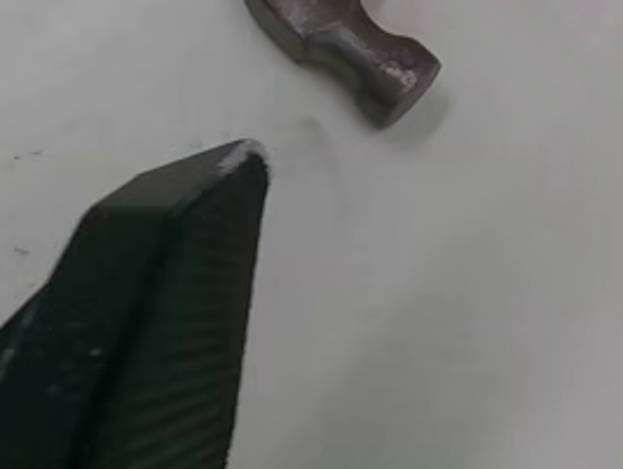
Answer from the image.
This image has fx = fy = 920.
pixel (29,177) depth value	20.9 cm
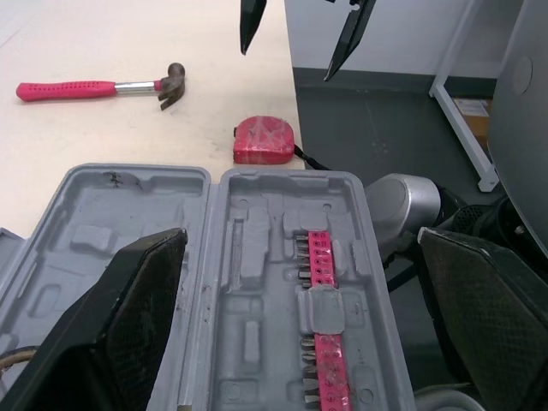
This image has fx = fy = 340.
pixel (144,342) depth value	6.7 cm
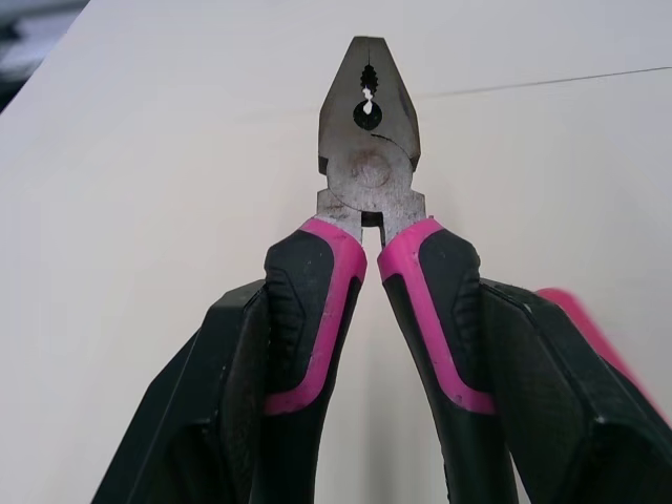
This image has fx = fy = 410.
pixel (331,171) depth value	9.7 cm
